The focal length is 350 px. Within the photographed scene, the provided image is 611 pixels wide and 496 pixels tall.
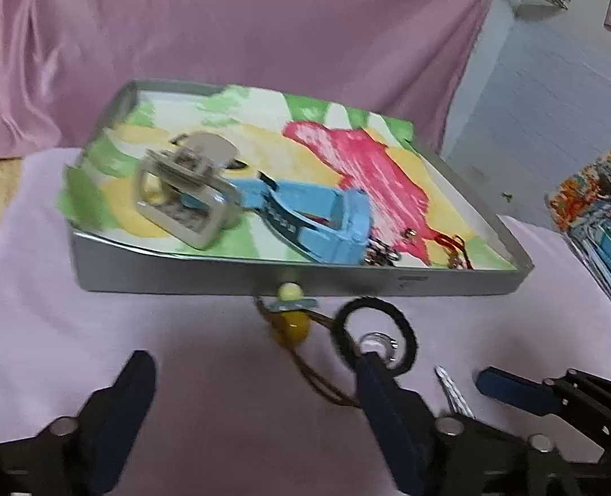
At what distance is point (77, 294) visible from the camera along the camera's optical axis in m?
0.139

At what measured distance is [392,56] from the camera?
93.6 centimetres

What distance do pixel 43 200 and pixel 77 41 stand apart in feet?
2.276

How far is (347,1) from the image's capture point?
2.624 ft

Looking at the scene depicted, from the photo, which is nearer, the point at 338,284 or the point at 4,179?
the point at 338,284

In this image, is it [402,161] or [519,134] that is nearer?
[402,161]

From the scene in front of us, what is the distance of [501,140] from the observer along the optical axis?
1.175m

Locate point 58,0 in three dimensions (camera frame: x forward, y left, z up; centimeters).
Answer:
(48.5, 52.4, 58.2)

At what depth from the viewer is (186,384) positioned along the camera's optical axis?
0.130 metres

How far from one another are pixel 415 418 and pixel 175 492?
8.8cm

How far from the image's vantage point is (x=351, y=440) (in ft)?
0.449

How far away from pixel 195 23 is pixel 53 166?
71.6 centimetres

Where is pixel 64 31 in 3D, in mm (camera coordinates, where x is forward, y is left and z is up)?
(537, 519, 511)

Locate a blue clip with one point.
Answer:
(306, 218)

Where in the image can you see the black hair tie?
(376,332)

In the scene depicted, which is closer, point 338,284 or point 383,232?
point 338,284

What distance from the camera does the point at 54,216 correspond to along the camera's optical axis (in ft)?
0.545

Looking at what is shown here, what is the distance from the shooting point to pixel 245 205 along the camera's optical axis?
0.672 feet

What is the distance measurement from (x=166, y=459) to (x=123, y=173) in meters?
0.178
